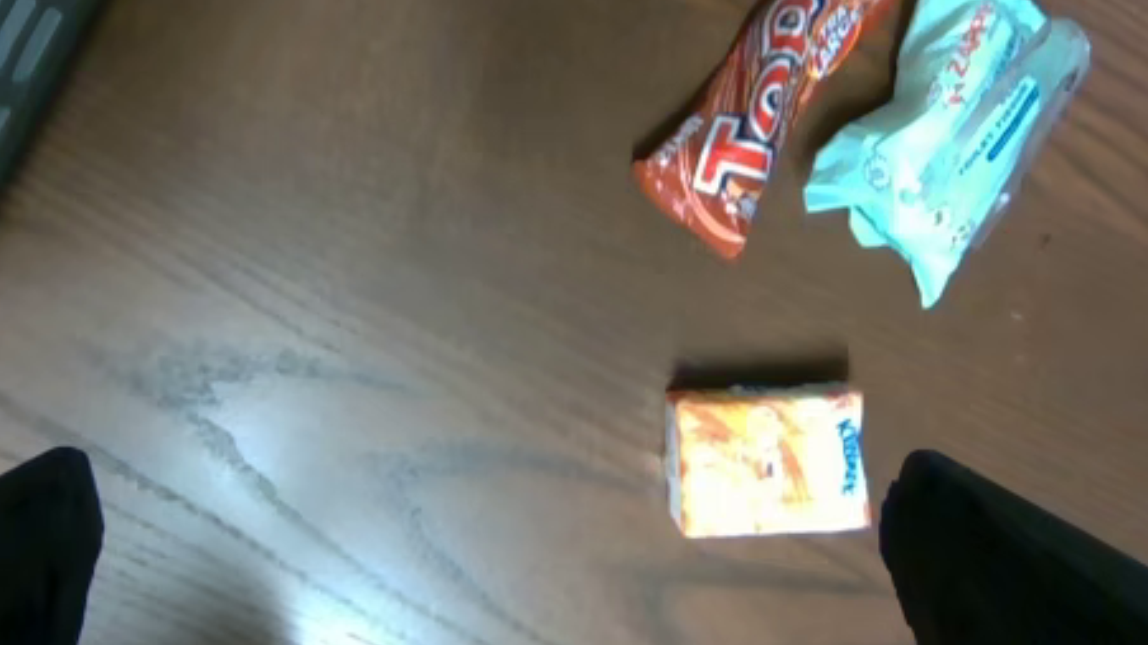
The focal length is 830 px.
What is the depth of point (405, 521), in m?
0.328
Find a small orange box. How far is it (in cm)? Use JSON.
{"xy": [768, 473], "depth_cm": 30.7}
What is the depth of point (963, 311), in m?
0.345
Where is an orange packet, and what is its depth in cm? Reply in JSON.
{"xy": [704, 173], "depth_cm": 31.4}
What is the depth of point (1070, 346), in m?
0.348
